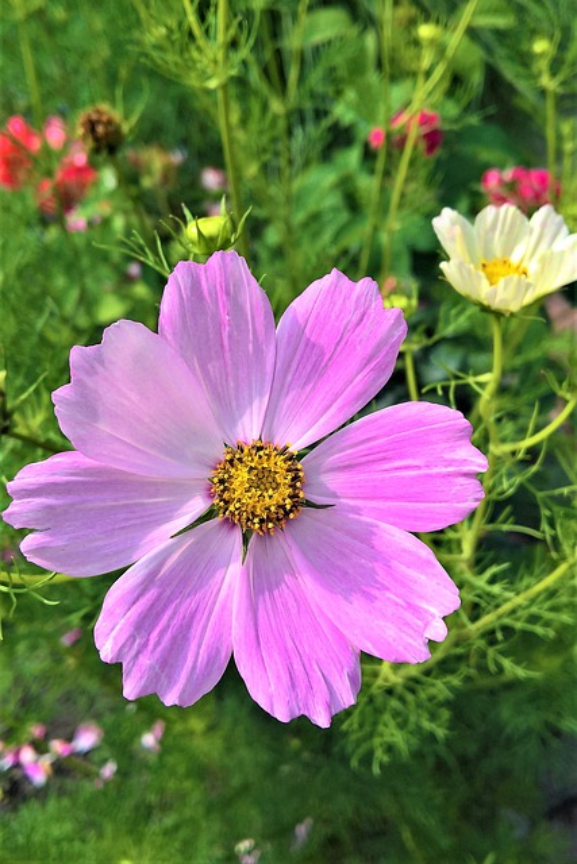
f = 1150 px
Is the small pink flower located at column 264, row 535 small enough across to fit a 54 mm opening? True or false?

False.

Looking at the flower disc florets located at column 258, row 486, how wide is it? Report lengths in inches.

0.6 in wide.

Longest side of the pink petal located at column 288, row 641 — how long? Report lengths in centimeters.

About 3.3 cm.

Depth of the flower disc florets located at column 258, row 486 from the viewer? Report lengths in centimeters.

Roughly 19.8 cm.

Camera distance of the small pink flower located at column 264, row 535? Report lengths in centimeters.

Maybe 20.4 cm.

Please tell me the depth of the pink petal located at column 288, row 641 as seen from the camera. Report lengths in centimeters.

19.1 cm, roughly.

